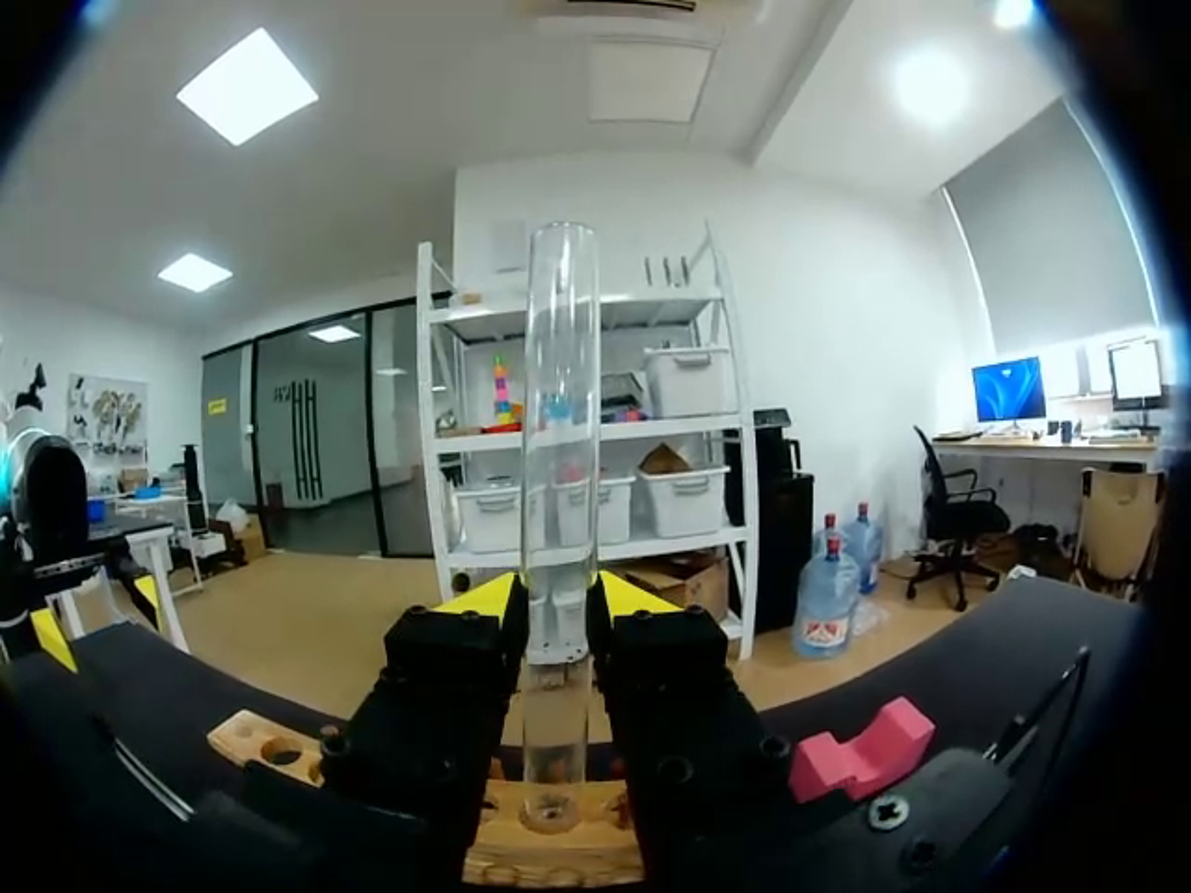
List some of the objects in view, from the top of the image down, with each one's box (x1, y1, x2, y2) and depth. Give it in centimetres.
1. white metal shelf: [428, 288, 722, 344], 150.0 cm
2. white plastic storage bin: [646, 346, 737, 419], 129.0 cm
3. white metal shelf: [435, 413, 741, 456], 130.4 cm
4. white plastic storage bin: [638, 465, 729, 538], 128.4 cm
5. white plastic storage bin: [458, 482, 545, 553], 130.7 cm
6. large blue water bottle: [843, 502, 882, 595], 148.2 cm
7. cardboard box: [236, 515, 268, 562], 272.2 cm
8. white metal shelf: [447, 526, 746, 569], 128.8 cm
9. large blue water bottle: [793, 532, 860, 659], 113.2 cm
10. cardboard box: [618, 553, 729, 621], 128.8 cm

